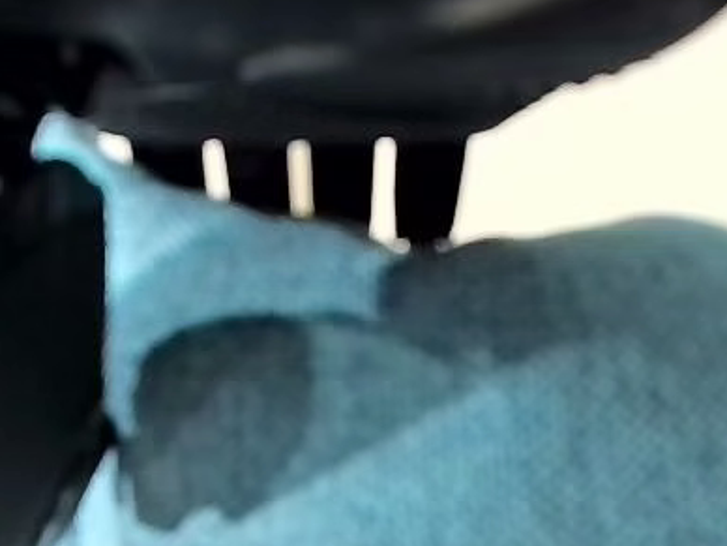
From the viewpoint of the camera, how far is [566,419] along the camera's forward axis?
9.4cm

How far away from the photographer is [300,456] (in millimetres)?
97

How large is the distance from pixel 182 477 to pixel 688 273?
0.09 meters

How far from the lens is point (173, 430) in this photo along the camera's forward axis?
0.10 meters

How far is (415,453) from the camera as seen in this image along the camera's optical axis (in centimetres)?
9.5

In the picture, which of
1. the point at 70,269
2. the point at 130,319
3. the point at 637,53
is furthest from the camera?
the point at 130,319

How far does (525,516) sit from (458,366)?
0.97 inches

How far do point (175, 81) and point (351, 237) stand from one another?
0.05 meters

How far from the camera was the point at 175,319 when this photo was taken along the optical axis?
0.11 meters

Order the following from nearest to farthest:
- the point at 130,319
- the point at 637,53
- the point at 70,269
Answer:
the point at 637,53, the point at 70,269, the point at 130,319

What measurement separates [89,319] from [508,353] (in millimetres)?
70

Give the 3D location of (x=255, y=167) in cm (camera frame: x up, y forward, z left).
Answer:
(2.2, 11.9, 2.3)

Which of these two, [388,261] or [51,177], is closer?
[51,177]

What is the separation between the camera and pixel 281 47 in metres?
0.06

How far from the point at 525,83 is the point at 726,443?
6.7 cm

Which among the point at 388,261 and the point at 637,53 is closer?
the point at 637,53

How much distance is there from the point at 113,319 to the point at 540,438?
0.08m

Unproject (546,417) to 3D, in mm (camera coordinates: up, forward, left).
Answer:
(-23, 94, -29)

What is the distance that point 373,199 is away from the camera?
0.477 ft

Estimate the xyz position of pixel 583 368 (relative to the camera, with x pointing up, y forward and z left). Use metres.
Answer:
(-0.015, 0.093, -0.035)

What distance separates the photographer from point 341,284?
0.10 m

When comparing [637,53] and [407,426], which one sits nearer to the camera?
[637,53]

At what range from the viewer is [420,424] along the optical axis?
3.78 inches
